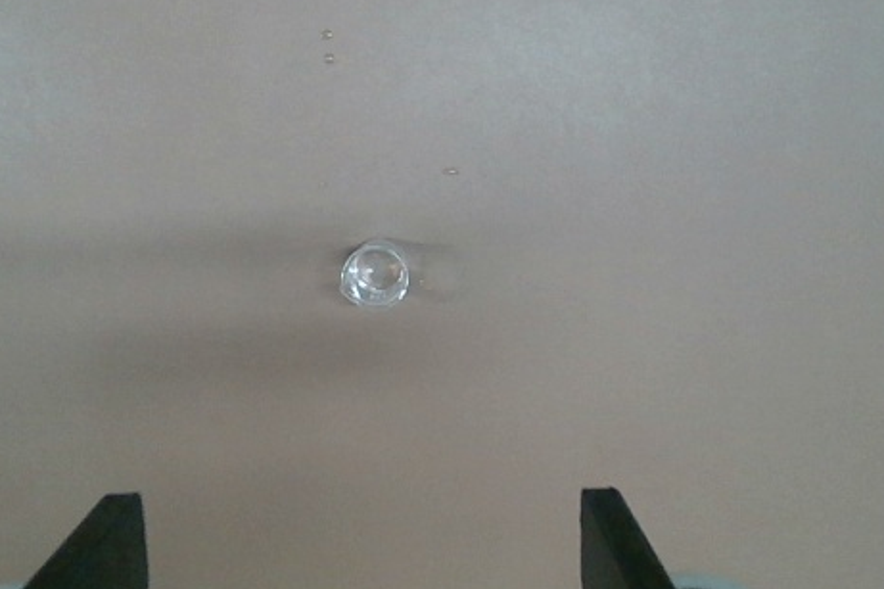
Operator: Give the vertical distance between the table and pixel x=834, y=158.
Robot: roughly 0.000 metres
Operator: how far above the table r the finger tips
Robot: roughly 0.456 metres
